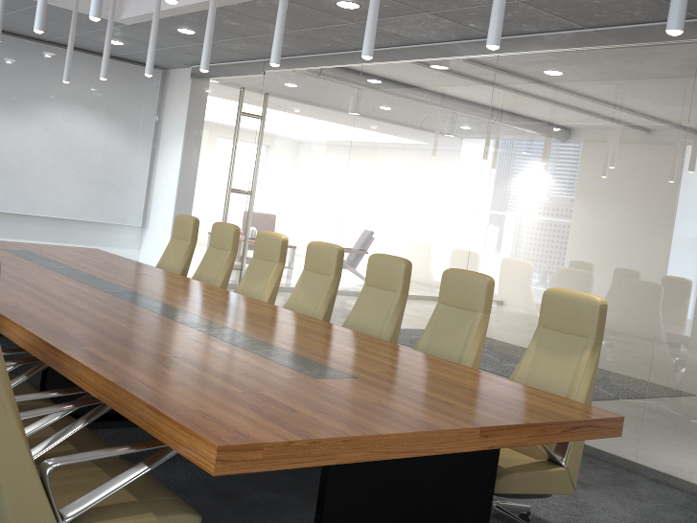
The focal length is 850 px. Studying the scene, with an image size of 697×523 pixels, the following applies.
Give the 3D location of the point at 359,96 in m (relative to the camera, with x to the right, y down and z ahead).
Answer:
(0.12, -1.87, 9.57)

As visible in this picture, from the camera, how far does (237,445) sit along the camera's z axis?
9.13ft

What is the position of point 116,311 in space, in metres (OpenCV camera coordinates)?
(-1.40, 0.30, 5.11)

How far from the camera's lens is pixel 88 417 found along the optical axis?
3674 millimetres

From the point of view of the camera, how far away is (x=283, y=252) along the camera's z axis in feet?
24.6

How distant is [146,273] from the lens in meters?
7.43

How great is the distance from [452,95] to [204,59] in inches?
112

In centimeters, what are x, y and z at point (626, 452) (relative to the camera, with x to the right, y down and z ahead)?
(216, 149, 677)

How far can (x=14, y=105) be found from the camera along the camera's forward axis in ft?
38.8

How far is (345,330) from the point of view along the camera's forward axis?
5.71 m

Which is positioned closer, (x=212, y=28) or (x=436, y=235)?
(x=212, y=28)

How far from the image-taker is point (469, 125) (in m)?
8.25

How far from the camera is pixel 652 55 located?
22.3ft

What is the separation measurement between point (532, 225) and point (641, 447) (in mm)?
2073

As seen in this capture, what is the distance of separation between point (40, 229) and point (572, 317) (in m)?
9.47

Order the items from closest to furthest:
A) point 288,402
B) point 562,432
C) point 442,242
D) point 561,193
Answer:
point 288,402, point 562,432, point 561,193, point 442,242

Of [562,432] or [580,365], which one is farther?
[580,365]

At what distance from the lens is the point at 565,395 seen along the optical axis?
5.08 m

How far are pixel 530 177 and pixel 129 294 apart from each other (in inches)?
147

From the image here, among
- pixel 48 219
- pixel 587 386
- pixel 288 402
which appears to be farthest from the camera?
pixel 48 219

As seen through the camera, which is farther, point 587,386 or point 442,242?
point 442,242

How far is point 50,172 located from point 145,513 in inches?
393

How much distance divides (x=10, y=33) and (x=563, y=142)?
822 cm
